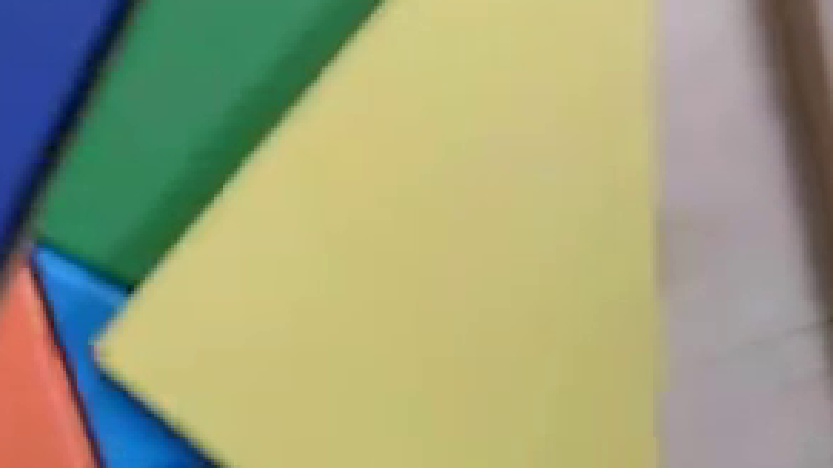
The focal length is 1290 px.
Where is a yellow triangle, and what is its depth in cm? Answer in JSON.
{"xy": [400, 329], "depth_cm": 12.5}
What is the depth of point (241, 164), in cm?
12.5
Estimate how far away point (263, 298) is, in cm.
12.3
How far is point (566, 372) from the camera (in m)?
0.12
